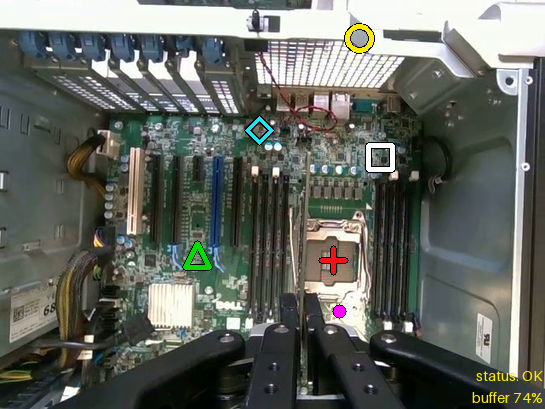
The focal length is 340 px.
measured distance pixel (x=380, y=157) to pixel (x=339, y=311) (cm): 16.1
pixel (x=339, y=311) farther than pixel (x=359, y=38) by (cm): 13.8
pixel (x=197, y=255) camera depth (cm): 34.1
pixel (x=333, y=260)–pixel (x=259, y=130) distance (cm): 15.1
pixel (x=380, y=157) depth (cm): 34.0
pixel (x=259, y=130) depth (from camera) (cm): 34.2
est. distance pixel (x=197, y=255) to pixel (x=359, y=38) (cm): 24.3
